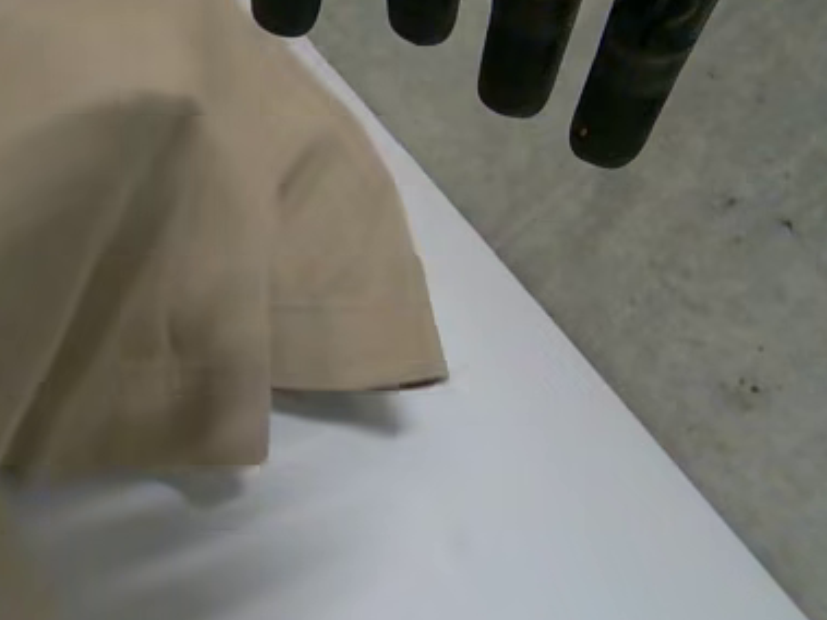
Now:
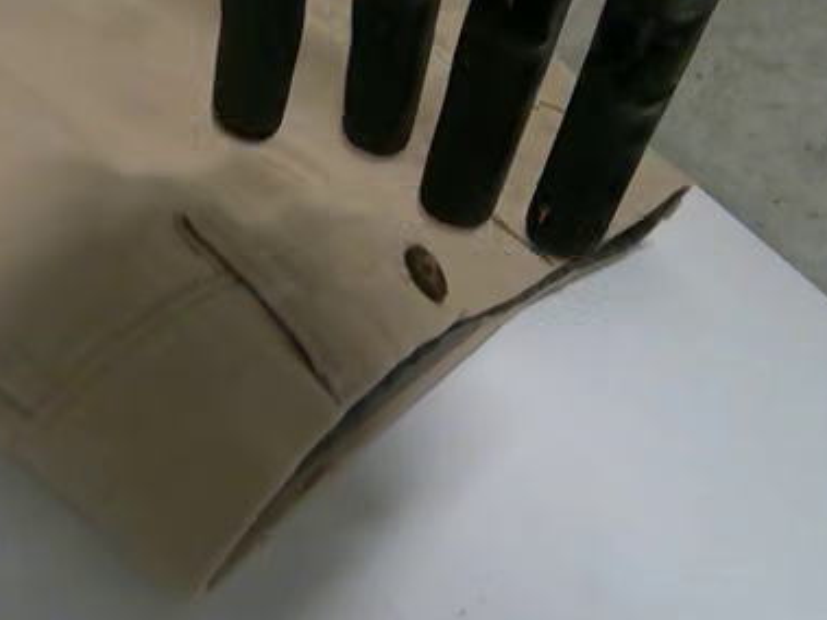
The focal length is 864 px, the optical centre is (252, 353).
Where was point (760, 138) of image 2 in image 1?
[680, 369]
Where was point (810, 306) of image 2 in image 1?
[707, 539]
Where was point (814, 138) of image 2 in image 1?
[728, 379]
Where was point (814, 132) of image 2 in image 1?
[728, 373]
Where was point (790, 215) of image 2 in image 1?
[701, 443]
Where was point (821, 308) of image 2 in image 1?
[717, 541]
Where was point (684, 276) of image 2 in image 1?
[590, 509]
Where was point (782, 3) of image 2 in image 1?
[709, 254]
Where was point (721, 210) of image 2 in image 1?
[639, 430]
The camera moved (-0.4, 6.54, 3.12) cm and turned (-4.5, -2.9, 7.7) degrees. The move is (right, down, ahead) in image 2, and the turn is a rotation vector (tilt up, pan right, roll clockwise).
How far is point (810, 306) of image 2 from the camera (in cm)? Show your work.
In image 1: (707, 539)
Lens distortion: small
Without the rotation = (707, 539) rotated by (4.5, 2.9, -7.7) degrees = (776, 407)
Parallax in y = 407 − 306 = 101 px
Pixels from centre = 407 − 353 = 54 px
Depth = (focal length × move down − pixels from centre × move ahead) / parallax = (864 × 6.54 − 54 × 3.12) / 101 = (5650.56 − 168.48) / 101 = 5482.08 / 101 = 54.3 cm
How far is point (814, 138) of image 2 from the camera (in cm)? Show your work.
In image 1: (728, 379)
Lens distortion: too large to triangulate
Estimated depth ≈ 56.9 cm
